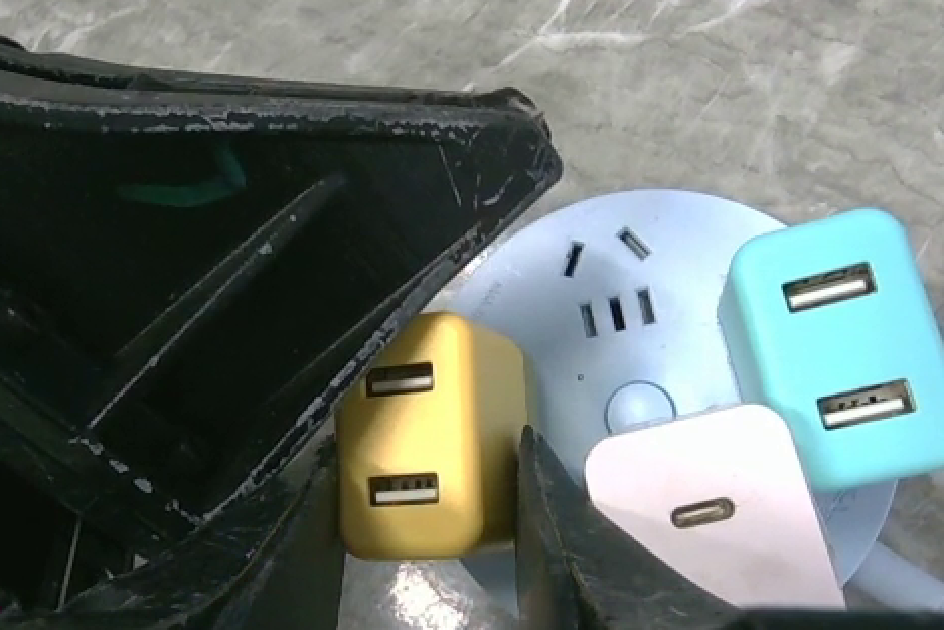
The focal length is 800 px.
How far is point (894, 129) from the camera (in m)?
0.172
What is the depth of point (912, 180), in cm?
17.0
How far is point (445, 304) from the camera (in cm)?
19.3
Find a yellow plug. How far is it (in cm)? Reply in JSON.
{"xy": [433, 419], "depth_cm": 12.6}
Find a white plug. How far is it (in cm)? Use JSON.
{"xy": [707, 486], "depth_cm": 9.5}
